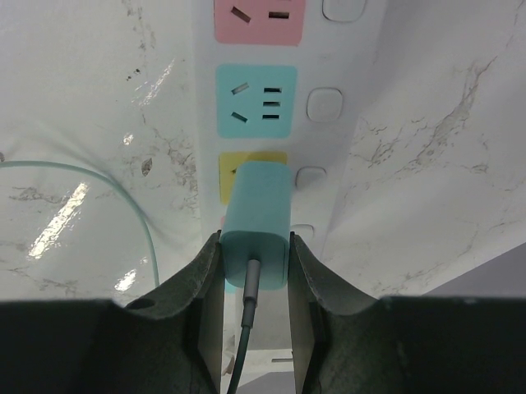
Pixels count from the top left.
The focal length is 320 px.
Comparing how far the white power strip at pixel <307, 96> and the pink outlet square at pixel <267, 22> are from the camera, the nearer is the pink outlet square.
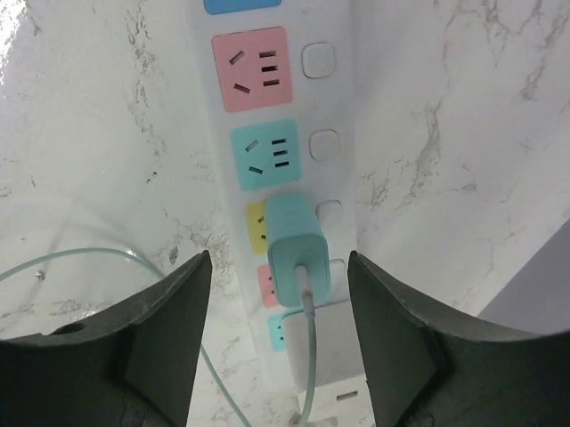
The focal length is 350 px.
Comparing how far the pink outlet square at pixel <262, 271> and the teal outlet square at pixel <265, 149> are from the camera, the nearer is the teal outlet square.
